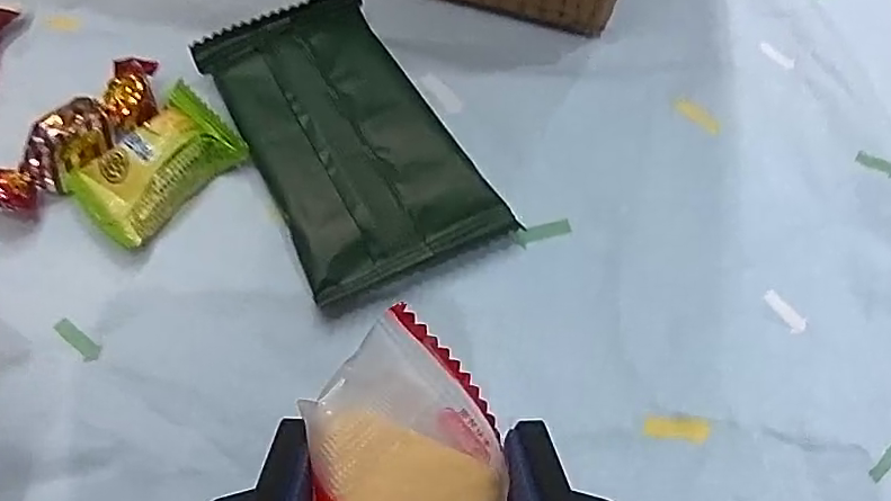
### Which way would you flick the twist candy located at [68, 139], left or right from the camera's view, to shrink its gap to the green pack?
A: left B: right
B

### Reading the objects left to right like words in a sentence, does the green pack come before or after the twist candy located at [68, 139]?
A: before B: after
B

